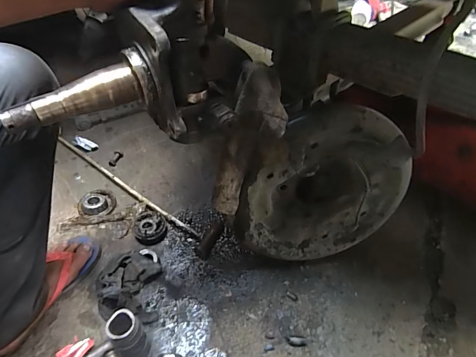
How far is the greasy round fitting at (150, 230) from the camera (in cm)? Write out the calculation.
Edge pixels: (149, 211), (149, 245)
Real size ~ 8.0 cm
Apparent size = 245 - 211 = 34 px
Focal length ~ 330 px
Distance = focal length * real size / apparent size = 330 * 8.0 / 34 = 77.6 cm
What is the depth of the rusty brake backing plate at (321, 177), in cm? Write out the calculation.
Edge pixels: (242, 183), (409, 183)
Real size ~ 30.7 cm
Apparent size = 409 - 242 = 167 px
Distance = focal length * real size / apparent size = 330 * 30.7 / 167 = 60.7 cm
